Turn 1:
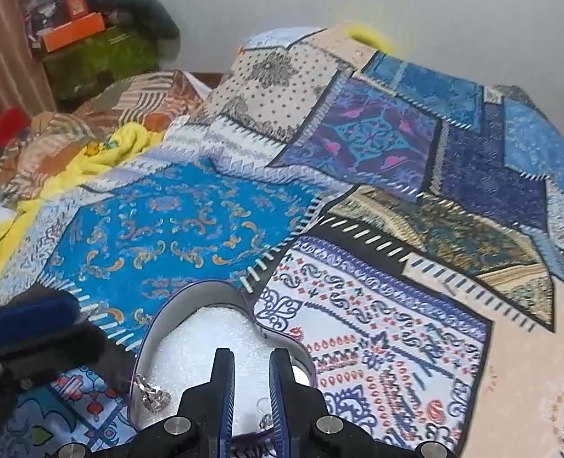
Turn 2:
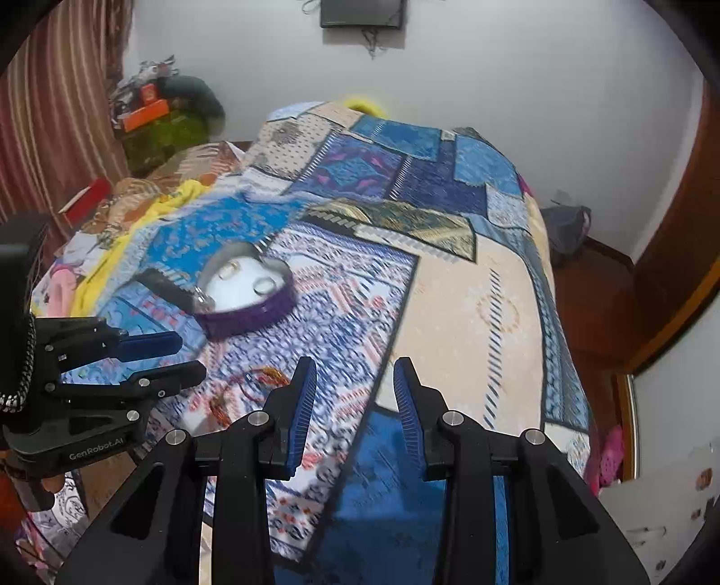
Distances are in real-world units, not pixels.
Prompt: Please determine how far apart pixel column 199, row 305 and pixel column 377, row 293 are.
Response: 18 cm

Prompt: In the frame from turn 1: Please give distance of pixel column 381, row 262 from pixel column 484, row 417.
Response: 14 cm

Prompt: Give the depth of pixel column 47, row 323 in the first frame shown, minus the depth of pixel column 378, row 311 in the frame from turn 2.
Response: -15 cm

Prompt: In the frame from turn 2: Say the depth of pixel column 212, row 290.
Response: 25 cm

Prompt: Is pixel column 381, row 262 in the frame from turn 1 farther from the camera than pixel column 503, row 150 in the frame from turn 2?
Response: no

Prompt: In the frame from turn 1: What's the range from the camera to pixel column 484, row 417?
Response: 17 cm

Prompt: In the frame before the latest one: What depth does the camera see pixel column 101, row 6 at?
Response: 113 cm

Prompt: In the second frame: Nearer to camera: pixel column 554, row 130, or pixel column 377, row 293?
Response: pixel column 377, row 293

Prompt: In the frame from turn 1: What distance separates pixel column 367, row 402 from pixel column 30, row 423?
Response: 22 cm

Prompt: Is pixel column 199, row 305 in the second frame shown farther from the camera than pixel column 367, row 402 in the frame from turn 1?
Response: yes

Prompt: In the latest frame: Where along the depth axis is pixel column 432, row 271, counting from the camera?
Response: 32 cm

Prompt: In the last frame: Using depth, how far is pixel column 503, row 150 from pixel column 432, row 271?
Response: 136 cm

